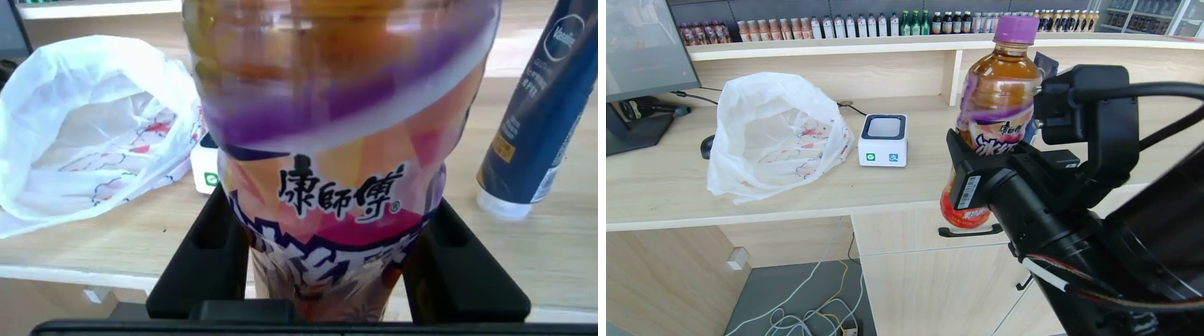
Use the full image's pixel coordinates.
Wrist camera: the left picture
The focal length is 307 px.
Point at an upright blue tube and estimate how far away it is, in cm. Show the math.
Pixel: (542, 112)
Edge pixels: (513, 93), (579, 122)
Span in the image = sqrt((579 - 513)^2 + (122 - 93)^2) = 72 px
Real span: about 5.5 cm
Distance from the camera = focal length * real span / span in the image = 307 * 5.5 / 72 = 23.5 cm
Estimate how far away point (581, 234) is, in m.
0.284
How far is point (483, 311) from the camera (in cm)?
6.4
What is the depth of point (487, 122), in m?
0.456
